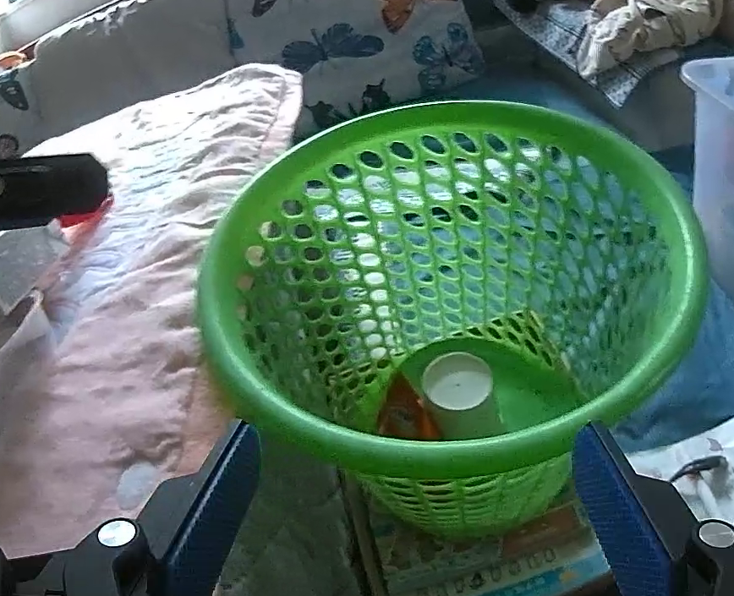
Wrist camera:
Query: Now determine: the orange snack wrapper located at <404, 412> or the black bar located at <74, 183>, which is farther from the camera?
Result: Looks like the orange snack wrapper.
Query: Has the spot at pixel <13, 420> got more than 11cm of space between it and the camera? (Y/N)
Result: Y
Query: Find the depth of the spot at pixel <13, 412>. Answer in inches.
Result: It's 9.8in away.
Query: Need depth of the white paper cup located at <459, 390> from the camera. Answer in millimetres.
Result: The camera is 377mm from the white paper cup located at <459, 390>.
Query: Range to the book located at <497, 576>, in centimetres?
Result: 35.1cm or so.
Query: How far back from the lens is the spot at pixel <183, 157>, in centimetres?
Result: 43.5cm from the camera.
